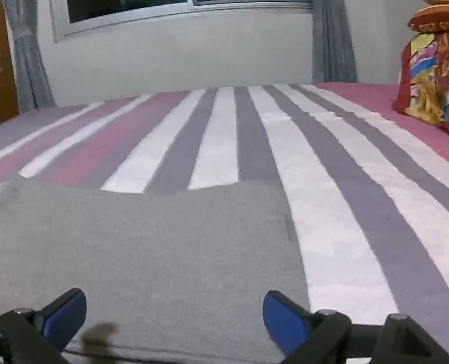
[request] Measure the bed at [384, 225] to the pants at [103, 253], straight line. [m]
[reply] 0.222m
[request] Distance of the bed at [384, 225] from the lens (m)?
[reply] 0.248m
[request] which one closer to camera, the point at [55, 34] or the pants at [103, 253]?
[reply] the pants at [103, 253]
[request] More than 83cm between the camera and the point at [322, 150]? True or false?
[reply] false
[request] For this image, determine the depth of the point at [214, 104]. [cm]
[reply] 79.3cm
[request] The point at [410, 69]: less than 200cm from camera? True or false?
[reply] true
